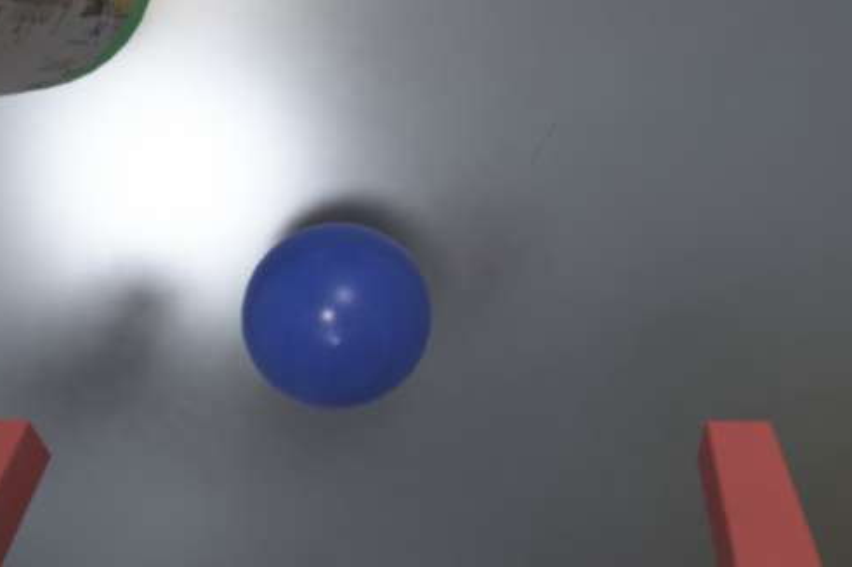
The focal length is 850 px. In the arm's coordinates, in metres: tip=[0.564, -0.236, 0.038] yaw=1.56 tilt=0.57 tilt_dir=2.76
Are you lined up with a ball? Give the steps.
Ball: at (335, 316)
Spot straight below the gripper: (356, 356)
Offset right in the image: about -0.004 m
Offset up in the image: about 0.008 m
Image right, in the arm's axes = (cos(yaw), sin(yaw)) = (cos(1.56), sin(1.56)) = (0.011, 1.000)
Image up, in the arm's axes = (-sin(yaw), cos(yaw)) = (-1.000, 0.011)
Move = offset right * image right + offset up * image up = -0.004 * (0.011, 1.000) + 0.008 * (-1.000, 0.011) = (-0.008, -0.004) m
Target = tip + move = (0.564, -0.236) + (-0.008, -0.004) = (0.556, -0.240) m
Length of the move = sqrt((-0.008)^2 + (-0.004)^2) = 0.009 m
Lined up (within 0.02 m)? 0.009 < 0.02, so yes
